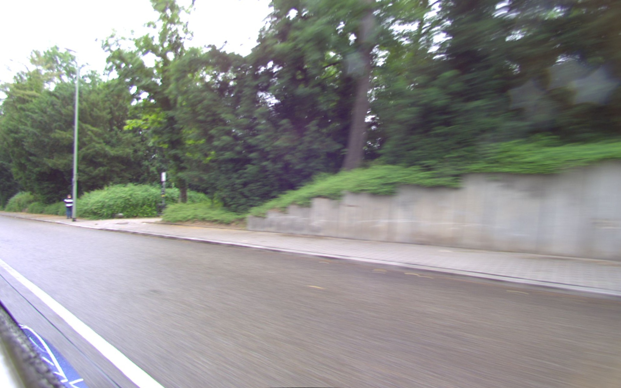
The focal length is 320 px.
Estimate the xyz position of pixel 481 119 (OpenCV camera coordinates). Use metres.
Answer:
(3.76, -1.52, 6.91)

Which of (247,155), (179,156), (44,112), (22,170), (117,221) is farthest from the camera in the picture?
(22,170)

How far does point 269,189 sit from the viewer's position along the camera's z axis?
39.6ft

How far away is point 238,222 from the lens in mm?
12709

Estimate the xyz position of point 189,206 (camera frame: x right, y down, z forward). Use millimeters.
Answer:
(-6136, 672, 16989)

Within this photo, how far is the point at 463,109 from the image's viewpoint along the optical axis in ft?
23.7

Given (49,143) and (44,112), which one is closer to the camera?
(49,143)

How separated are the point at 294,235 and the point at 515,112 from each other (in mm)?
6660

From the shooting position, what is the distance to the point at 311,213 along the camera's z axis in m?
9.97

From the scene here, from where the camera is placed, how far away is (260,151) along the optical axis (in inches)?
468

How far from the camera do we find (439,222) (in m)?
7.58

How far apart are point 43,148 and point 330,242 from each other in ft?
89.3

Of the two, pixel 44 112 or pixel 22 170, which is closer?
pixel 44 112

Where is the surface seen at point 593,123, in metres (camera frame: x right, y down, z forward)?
(6.33, -1.48, 7.09)

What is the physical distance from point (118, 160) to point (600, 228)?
1106 inches

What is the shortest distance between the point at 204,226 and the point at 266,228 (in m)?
3.84

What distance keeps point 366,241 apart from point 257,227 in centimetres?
436

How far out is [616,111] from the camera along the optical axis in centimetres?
648

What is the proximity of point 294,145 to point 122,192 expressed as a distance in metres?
16.9

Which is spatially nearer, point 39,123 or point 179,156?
point 179,156

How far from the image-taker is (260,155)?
11.9 meters

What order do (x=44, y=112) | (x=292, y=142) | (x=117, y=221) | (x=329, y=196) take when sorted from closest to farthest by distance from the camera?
(x=329, y=196), (x=292, y=142), (x=117, y=221), (x=44, y=112)

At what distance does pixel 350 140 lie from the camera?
35.8 feet
